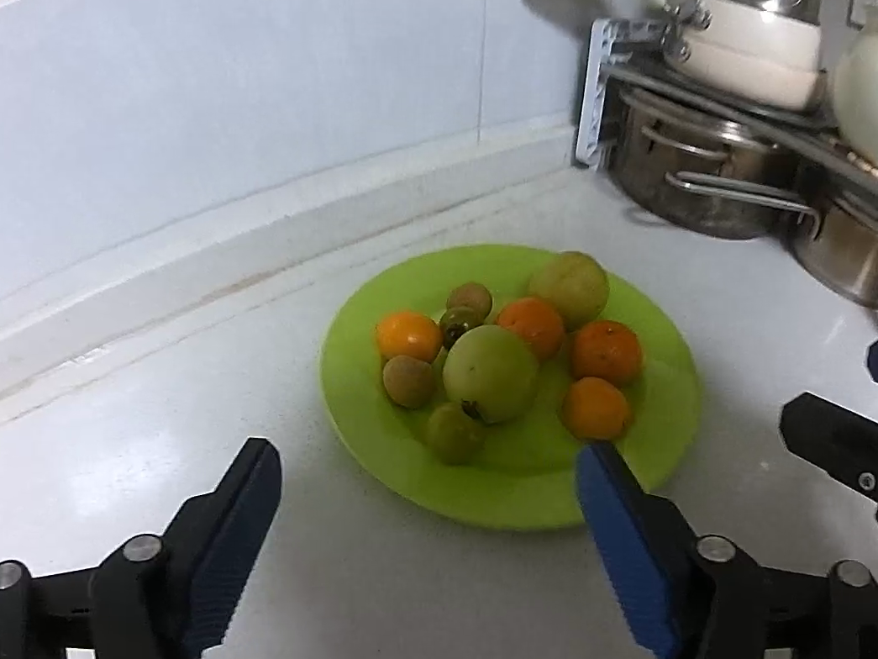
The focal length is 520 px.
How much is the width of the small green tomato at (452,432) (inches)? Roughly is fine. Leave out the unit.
1
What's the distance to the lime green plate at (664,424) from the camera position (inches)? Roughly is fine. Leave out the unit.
10
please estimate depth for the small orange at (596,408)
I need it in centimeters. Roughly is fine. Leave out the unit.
25
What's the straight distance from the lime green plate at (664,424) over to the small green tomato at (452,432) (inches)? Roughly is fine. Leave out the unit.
5
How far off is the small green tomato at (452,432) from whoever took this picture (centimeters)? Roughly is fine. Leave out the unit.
24
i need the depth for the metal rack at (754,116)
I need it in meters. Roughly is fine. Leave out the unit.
0.35
